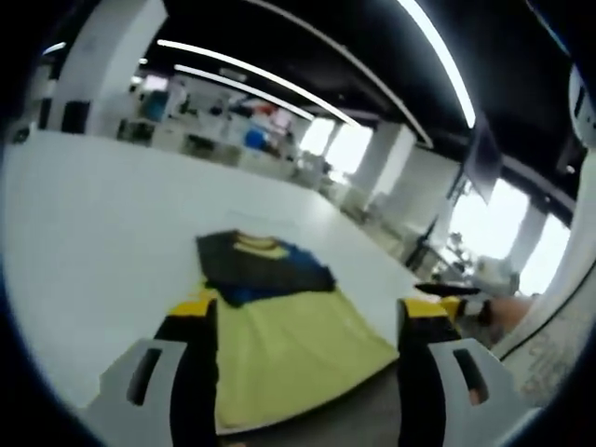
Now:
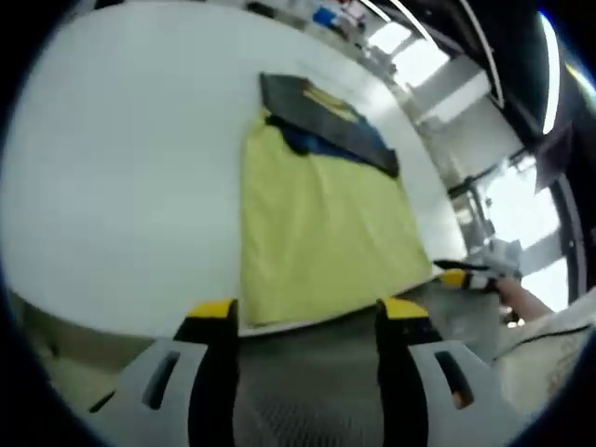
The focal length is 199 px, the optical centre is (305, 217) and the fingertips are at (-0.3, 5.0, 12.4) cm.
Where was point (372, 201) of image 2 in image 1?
[309, 323]
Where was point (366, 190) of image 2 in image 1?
[303, 316]
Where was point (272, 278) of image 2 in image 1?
[228, 401]
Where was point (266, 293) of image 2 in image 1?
[229, 407]
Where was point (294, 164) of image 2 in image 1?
[233, 316]
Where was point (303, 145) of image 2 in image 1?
[237, 299]
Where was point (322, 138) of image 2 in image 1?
[252, 288]
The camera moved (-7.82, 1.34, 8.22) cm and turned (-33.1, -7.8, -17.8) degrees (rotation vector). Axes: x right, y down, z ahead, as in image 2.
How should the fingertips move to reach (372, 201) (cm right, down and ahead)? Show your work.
Match in image 1: (309, 323)
Lens distortion: too large to triangulate
Depth ≈ 30.9 cm
Right of the camera ≈ 10.7 cm
Down from the camera ≈ -2.6 cm
Offset = (right, down, depth) - fingertips = (10.7, -2.6, 30.9) - (-0.3, 5.0, 12.4) = (11.0, -7.6, 18.5) cm
If I closed now, would that point be between the fingertips? no
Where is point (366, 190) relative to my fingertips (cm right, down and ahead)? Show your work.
Match in image 1: (303, 316)
Lens distortion: too large to triangulate
Depth ≈ 31.2 cm
Right of the camera ≈ 9.9 cm
Down from the camera ≈ -4.5 cm
Offset = (right, down, depth) - fingertips = (9.9, -4.5, 31.2) - (-0.3, 5.0, 12.4) = (10.2, -9.5, 18.8) cm
If I closed now, would that point be between the fingertips? no
